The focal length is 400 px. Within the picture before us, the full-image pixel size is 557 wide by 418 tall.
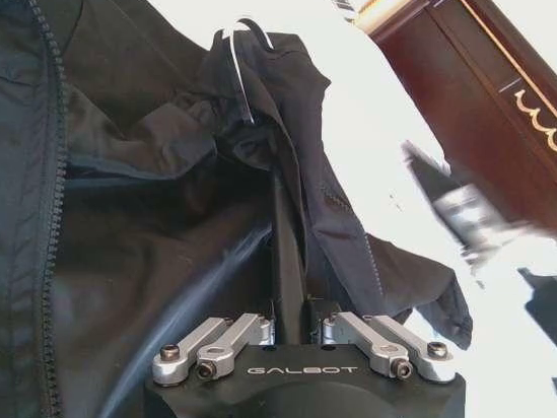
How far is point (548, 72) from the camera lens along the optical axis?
67.46 inches

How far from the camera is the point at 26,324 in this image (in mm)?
162

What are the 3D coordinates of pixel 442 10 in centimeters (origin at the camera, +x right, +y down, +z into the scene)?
(83.7, -101.2, 206.9)

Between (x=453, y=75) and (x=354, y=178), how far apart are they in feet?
5.053

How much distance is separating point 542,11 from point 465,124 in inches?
23.20

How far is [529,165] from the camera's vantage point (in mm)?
1697

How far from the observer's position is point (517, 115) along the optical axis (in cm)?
176.3

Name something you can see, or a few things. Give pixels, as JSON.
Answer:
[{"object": "clothes hanger", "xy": [238, 63]}]

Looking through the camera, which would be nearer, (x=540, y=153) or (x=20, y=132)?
(x=20, y=132)

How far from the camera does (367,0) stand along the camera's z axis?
241.4 cm

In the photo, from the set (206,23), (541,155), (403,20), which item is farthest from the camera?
(403,20)

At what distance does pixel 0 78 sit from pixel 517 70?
81.82 inches

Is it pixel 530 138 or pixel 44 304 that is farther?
pixel 530 138

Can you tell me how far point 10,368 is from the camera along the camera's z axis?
0.151m

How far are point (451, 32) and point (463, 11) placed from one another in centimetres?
11.2

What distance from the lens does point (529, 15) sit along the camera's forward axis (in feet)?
6.126

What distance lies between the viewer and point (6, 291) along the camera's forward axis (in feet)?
0.531

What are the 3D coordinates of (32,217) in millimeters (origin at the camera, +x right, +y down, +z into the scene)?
(-110, 4, 176)
